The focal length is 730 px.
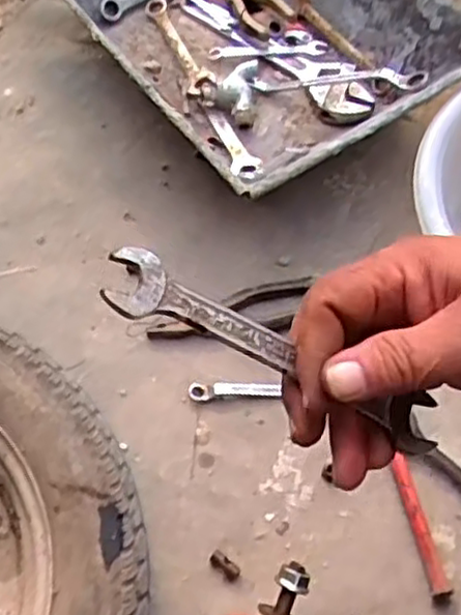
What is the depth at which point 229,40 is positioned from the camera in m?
0.846

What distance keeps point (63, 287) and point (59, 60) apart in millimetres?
329

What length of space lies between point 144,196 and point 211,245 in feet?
0.352

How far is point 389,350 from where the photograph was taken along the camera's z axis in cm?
28.1

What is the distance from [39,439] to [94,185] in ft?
1.138

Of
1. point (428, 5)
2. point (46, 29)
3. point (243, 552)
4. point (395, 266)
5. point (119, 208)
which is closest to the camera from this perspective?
point (395, 266)

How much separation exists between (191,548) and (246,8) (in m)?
0.625

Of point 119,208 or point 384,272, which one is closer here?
point 384,272

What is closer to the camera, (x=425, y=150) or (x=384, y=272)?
(x=384, y=272)

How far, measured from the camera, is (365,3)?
79.5 cm

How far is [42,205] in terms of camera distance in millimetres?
762

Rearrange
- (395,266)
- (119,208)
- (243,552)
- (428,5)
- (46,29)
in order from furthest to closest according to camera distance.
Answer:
(46,29)
(119,208)
(428,5)
(243,552)
(395,266)

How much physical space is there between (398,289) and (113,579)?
321 mm

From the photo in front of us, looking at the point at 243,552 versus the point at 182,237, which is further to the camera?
the point at 182,237

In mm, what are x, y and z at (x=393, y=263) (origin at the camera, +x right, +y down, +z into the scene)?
(65, -18, 294)

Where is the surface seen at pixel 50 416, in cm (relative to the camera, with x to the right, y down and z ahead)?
(-13.4, 8.1, 54.4)

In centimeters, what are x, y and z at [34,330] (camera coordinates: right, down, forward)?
(-18.7, 2.2, 69.6)

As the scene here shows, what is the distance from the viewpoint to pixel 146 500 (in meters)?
0.653

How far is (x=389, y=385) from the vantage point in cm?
28.3

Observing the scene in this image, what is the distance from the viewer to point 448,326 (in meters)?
0.278

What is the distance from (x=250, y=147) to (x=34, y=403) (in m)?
0.393

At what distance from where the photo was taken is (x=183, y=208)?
0.773m

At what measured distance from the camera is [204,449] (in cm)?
63.4
